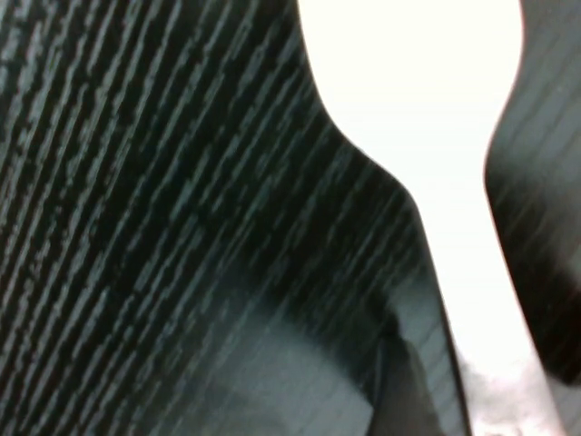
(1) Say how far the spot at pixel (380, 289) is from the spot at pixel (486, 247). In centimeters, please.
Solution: 2 centimeters.
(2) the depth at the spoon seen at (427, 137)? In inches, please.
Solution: 4 inches.
